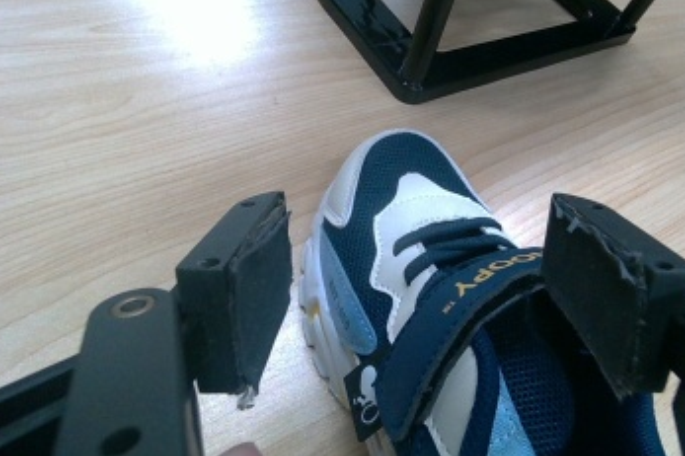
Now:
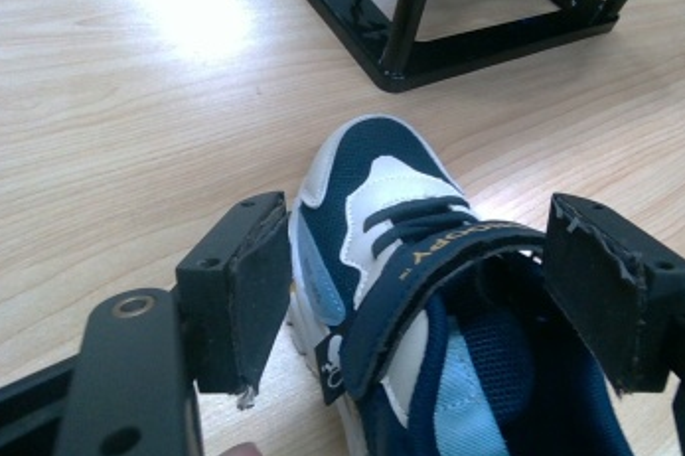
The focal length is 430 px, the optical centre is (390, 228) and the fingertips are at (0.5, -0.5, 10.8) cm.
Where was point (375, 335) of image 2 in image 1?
[418, 374]
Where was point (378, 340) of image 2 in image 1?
[421, 379]
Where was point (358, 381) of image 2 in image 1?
[399, 422]
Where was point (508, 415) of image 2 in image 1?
[549, 453]
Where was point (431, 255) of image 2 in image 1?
[476, 287]
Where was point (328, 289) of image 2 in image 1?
[358, 315]
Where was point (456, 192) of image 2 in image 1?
[486, 212]
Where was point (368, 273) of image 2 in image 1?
[400, 300]
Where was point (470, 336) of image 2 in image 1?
[507, 367]
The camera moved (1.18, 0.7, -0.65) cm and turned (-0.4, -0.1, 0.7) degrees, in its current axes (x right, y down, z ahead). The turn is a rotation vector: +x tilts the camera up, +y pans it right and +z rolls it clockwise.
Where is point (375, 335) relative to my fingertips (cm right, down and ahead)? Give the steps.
Match in image 1: (418, 374)
Lens distortion: small
Without the rotation = (418, 374) rotated by (0.4, 0.1, -0.7) degrees = (420, 370)
Shift in x = 420 - 375 = 45 px
Pixels from centre = 420 - 390 = 30 px
Depth = (focal length * move right - pixels from centre * move ahead) / shift = (430 * 1.18 - 30 * (-0.65)) / 45 = (507.4 - (-19.5)) / 45 = 526.9 / 45 = 11.7 cm
Right of the camera = (x - centre x) * depth / focal length = (375 - 390) * 11.7 / 430 = -0.4 cm
Down from the camera = (y - centre y) * depth / focal length = (335 - 228) * 11.7 / 430 = 2.9 cm
Offset = (right, down, depth) - fingertips = (-0.4, 2.9, 11.7) - (0.5, -0.5, 10.8) = (-0.9, 3.4, 0.9) cm
Between the fingers? no
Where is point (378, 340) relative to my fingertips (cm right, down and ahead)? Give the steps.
Match in image 1: (421, 379)
Lens distortion: small
Without the rotation = (421, 379) rotated by (0.4, 0.1, -0.7) degrees = (423, 375)
Shift in x = 423 - 378 = 45 px
Pixels from centre = 423 - 390 = 33 px
Depth = (focal length * move right - pixels from centre * move ahead) / shift = (430 * 1.18 - 33 * (-0.65)) / 45 = (507.4 - (-21.45)) / 45 = 528.85 / 45 = 11.8 cm
Right of the camera = (x - centre x) * depth / focal length = (378 - 390) * 11.8 / 430 = -0.3 cm
Down from the camera = (y - centre y) * depth / focal length = (340 - 228) * 11.8 / 430 = 3.1 cm
Offset = (right, down, depth) - fingertips = (-0.3, 3.1, 11.8) - (0.5, -0.5, 10.8) = (-0.8, 3.6, 1.0) cm
Between the fingers? no
